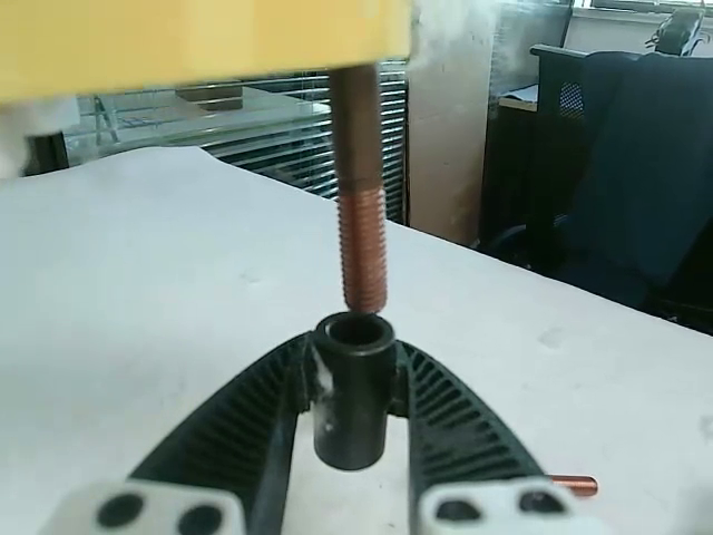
Operator: Can you measure the spot at pixel x=672, y=139 to the sleeve at x=354, y=402?
Robot: A straight line from the spot at pixel x=672, y=139 to the sleeve at x=354, y=402 would be 40.1 cm long.
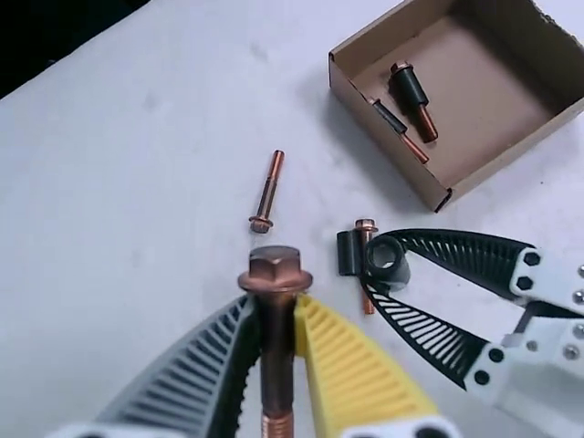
Operator: Can you measure the spot at pixel x=464, y=86 to the loose bolt at x=267, y=192?
Robot: A straight line from the spot at pixel x=464, y=86 to the loose bolt at x=267, y=192 would be 19.7 cm long.
